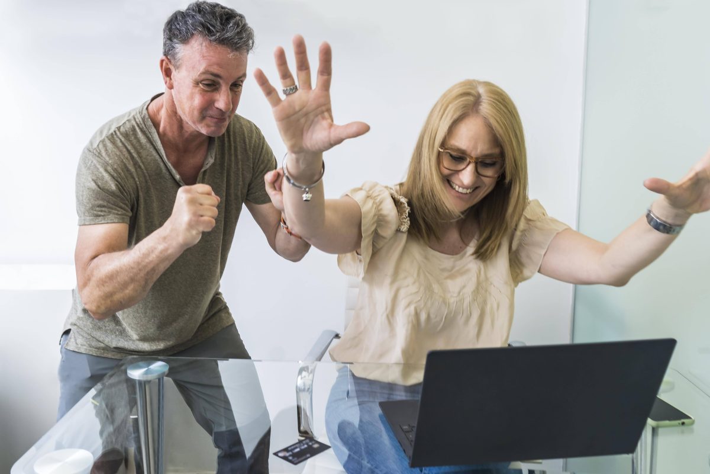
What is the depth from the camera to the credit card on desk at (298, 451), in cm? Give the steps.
Edges: (273, 454), (330, 447)
Actual span parallel to the image plane ~ 11.3 cm
Apparent span = sqrt((330 - 273)**2 + (454 - 447)**2) = 57 px
Focal length ~ 650 px
Distance from the camera = focal length * actual span / apparent span = 650 * 11.3 / 57 = 128.9 cm
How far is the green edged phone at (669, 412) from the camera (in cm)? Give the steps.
Edges: (654, 401), (693, 424)
Actual span parallel to the image plane ~ 8.8 cm
Apparent span = sqrt((693 - 654)**2 + (424 - 401)**2) = 45 px
Distance from the camera = focal length * actual span / apparent span = 650 * 8.8 / 45 = 127.1 cm
